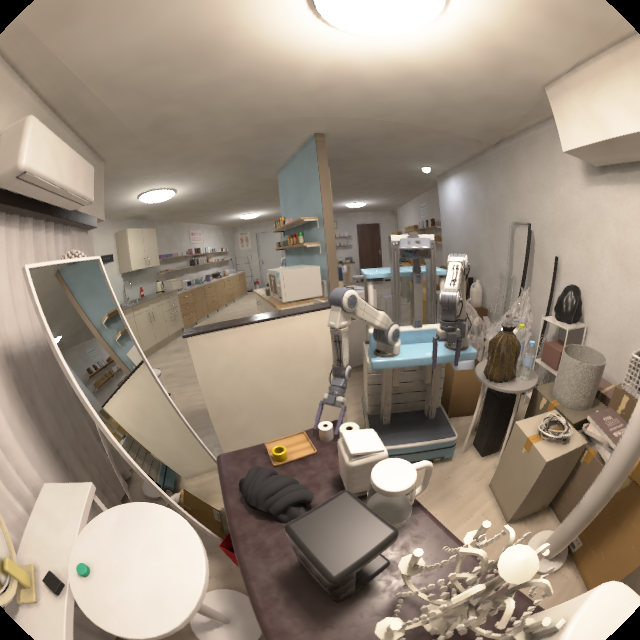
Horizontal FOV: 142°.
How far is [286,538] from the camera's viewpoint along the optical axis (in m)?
0.528

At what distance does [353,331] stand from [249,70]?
7.850 feet

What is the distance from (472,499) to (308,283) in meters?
2.081

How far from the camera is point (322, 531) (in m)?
0.379

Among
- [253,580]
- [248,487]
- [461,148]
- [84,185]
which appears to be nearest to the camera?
[253,580]

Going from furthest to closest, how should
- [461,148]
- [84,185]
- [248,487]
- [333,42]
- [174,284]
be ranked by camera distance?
[174,284] > [461,148] > [84,185] > [333,42] > [248,487]

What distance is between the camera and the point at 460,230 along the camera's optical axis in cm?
307.4

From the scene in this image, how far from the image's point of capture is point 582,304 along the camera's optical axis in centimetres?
121.9

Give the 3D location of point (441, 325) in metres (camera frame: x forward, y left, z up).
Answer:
(0.826, -0.419, -0.019)

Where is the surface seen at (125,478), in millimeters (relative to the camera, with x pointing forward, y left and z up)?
(1206, 1364, -1112)

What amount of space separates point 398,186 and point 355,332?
3.294 metres

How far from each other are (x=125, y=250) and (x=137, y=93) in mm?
3365

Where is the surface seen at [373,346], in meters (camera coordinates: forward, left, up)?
(1.311, -0.276, -0.137)

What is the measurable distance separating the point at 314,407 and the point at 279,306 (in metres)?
0.947

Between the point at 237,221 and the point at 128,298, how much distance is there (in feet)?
14.694

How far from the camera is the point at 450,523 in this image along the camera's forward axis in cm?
91.5

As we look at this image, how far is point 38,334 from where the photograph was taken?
0.724 m

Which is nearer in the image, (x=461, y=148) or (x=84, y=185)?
(x=84, y=185)

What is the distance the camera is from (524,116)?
3.678 feet

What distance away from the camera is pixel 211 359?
1.345 meters

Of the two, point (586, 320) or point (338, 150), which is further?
point (338, 150)

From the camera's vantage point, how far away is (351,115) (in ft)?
5.229

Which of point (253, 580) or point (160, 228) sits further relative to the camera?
point (160, 228)
